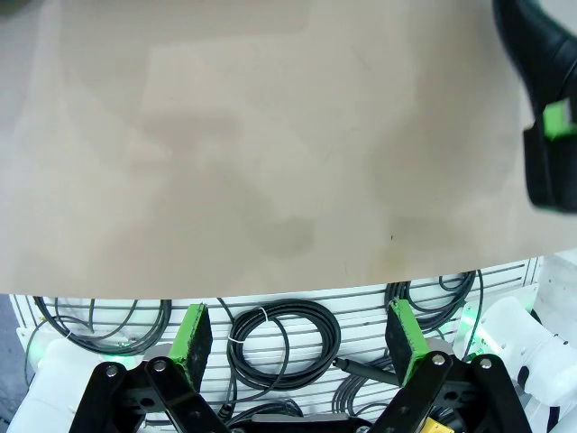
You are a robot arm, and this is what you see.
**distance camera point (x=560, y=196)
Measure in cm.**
19.5 centimetres

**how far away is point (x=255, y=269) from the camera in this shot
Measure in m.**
0.305 metres

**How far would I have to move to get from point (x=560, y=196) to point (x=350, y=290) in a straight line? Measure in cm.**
34.9 centimetres

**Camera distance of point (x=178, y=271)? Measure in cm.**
29.4 centimetres

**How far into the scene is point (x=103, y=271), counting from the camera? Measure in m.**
0.282 metres

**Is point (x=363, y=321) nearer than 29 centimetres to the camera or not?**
nope

